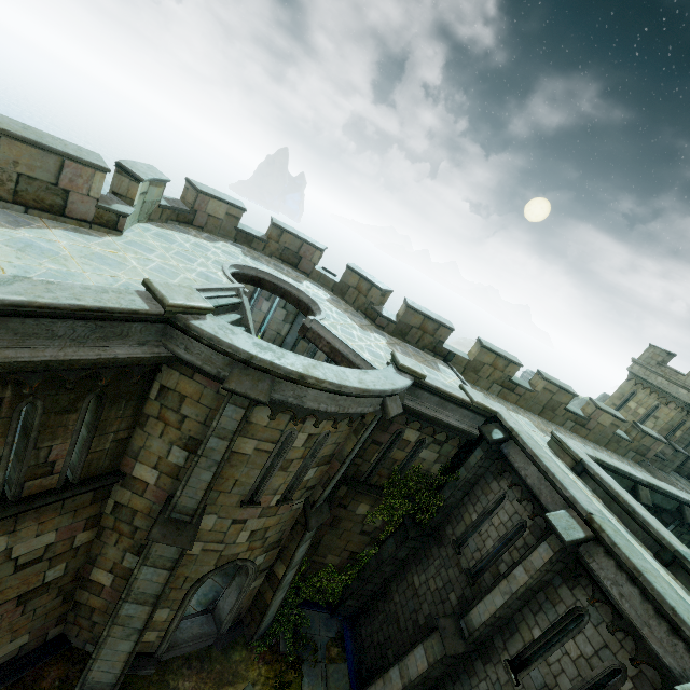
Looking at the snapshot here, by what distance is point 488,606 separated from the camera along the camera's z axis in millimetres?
9031

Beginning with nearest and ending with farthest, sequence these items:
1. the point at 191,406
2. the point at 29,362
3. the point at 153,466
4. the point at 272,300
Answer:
the point at 29,362 < the point at 191,406 < the point at 153,466 < the point at 272,300

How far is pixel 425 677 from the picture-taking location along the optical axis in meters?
9.55

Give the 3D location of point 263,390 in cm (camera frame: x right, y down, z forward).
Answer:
(-158, 89, 669)

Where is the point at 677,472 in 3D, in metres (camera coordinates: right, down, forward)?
(20.94, 8.04, 21.72)

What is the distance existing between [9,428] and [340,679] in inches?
507

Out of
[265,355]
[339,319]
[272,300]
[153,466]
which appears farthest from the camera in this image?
[272,300]

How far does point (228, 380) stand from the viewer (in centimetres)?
647

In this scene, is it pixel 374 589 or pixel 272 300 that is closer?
pixel 374 589

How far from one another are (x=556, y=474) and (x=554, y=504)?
72 cm

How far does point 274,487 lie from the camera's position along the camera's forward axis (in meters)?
8.88

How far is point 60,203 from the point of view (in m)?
7.29

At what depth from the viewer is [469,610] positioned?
9.44 m

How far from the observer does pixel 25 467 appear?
627cm

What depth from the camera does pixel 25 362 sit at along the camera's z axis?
4941mm

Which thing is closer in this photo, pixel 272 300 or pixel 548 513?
pixel 548 513

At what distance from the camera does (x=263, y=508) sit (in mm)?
9156

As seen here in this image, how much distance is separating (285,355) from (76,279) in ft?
12.5

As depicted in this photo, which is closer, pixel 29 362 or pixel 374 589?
pixel 29 362

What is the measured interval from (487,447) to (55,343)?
37.1 feet

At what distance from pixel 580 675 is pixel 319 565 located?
861cm

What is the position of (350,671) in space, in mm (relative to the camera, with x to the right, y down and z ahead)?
(211, 11595, 12266)

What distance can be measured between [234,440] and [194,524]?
268 centimetres
